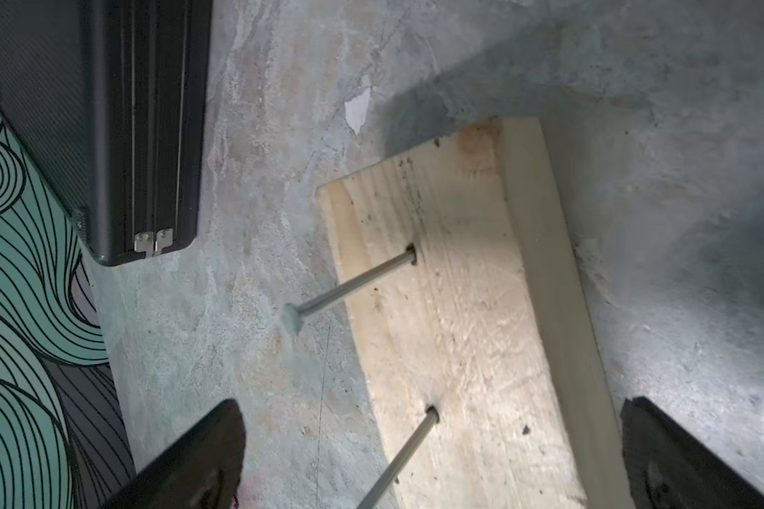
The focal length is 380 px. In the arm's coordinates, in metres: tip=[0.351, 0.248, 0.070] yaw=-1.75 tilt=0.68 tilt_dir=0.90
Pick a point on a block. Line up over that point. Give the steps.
Block: pixel (478, 339)
Going straight down, the gripper lands at: (475, 373)
Offset right in the picture ≈ 0.001 m
Offset up in the picture ≈ 0.010 m
Picture right, in the arm's axes = (cos(yaw), sin(yaw)) = (cos(-1.75), sin(-1.75)) = (-0.178, -0.984)
Picture up, in the arm's axes = (-sin(yaw), cos(yaw)) = (0.984, -0.178)
Move = offset right × picture right + offset up × picture up = 0.001 × (-0.178, -0.984) + 0.010 × (0.984, -0.178) = (0.010, -0.003) m
Goal = tip + move = (0.351, 0.248) + (0.010, -0.003) = (0.361, 0.245) m
Length of the move = √(0.010² + (-0.003)²) = 0.010 m
Lined up already (within 0.02 m)? 0.010 < 0.02, so yes
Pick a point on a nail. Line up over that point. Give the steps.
Nail: pixel (393, 468)
Going straight down, the gripper lands at: (475, 373)
Offset right in the picture ≈ -0.019 m
Offset up in the picture ≈ -0.030 m
Picture right, in the arm's axes = (cos(yaw), sin(yaw)) = (cos(-1.75), sin(-1.75)) = (-0.178, -0.984)
Picture up, in the arm's axes = (-sin(yaw), cos(yaw)) = (0.984, -0.178)
Move = offset right × picture right + offset up × picture up = -0.019 × (-0.178, -0.984) + (-0.030) × (0.984, -0.178) = (-0.026, 0.024) m
Goal = tip + move = (0.351, 0.248) + (-0.026, 0.024) = (0.325, 0.272) m
Length of the move = √((-0.026)² + 0.024²) = 0.035 m
Lined up already (within 0.02 m)? 0.035 ≥ 0.02, so no
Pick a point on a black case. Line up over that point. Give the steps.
Black case: pixel (99, 66)
Going straight down, the gripper lands at: (475, 373)
Offset right in the picture ≈ -0.226 m
Offset up in the picture ≈ 0.101 m
Picture right, in the arm's axes = (cos(yaw), sin(yaw)) = (cos(-1.75), sin(-1.75)) = (-0.178, -0.984)
Picture up, in the arm's axes = (-sin(yaw), cos(yaw)) = (0.984, -0.178)
Move = offset right × picture right + offset up × picture up = -0.226 × (-0.178, -0.984) + 0.101 × (0.984, -0.178) = (0.140, 0.204) m
Goal = tip + move = (0.351, 0.248) + (0.140, 0.204) = (0.491, 0.452) m
Length of the move = √(0.140² + 0.204²) = 0.247 m
Lined up already (within 0.02 m)? 0.247 ≥ 0.02, so no
